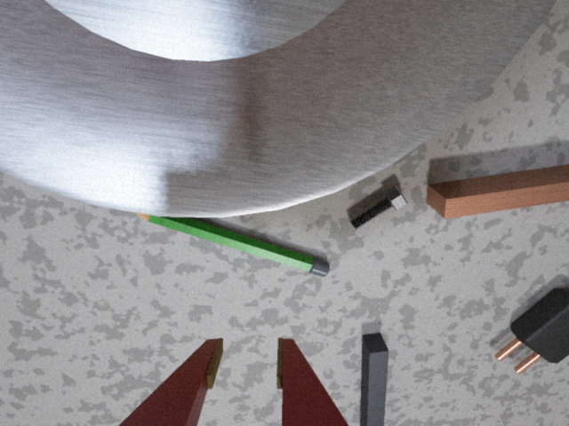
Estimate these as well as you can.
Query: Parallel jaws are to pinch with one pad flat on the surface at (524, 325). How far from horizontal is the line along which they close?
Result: ~0°
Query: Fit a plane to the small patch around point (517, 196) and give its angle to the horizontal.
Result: ~0°
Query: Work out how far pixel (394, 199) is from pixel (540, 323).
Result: ~11.6 centimetres
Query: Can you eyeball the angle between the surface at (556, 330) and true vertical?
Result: ~90°
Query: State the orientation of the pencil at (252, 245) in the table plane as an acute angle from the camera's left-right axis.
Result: ~23°
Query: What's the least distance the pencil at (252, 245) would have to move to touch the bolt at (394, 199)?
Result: ~2.1 centimetres
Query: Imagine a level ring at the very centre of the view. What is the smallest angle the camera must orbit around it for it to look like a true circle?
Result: ~26°
